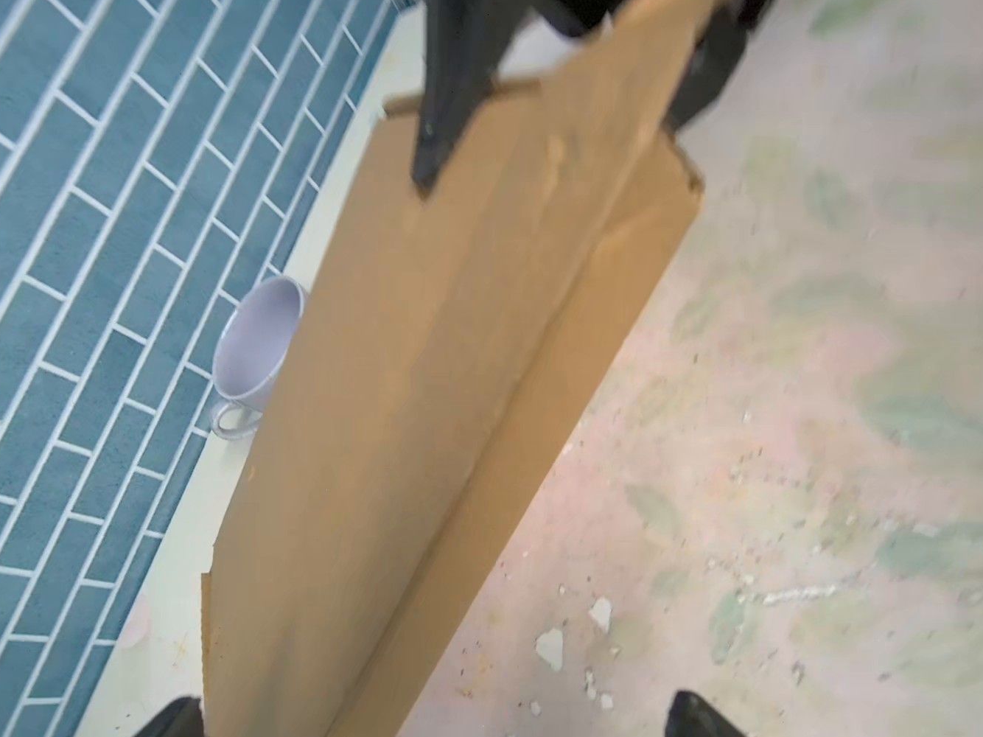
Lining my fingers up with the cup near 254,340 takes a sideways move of 17 centimetres left.
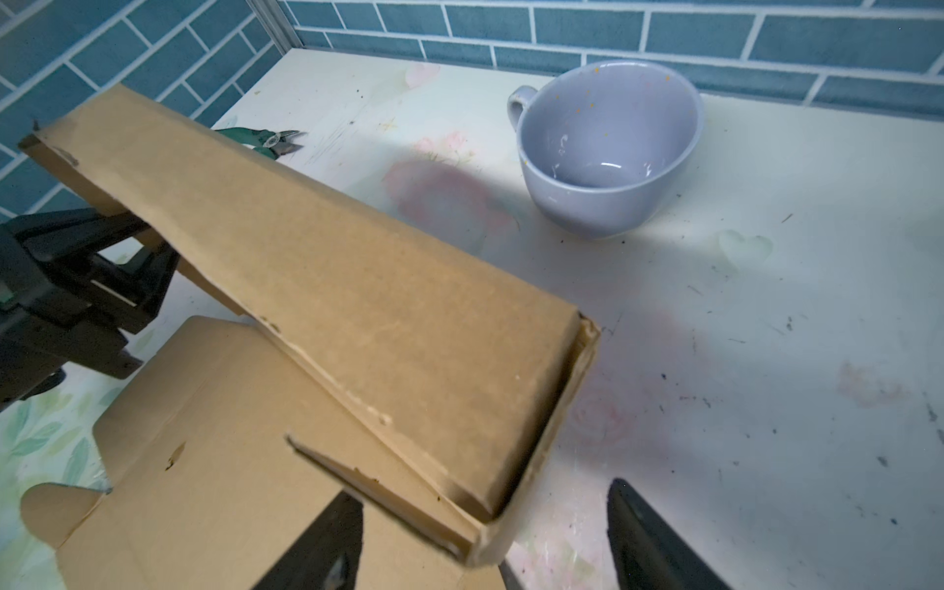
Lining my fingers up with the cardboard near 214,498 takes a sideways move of 20 centimetres left.
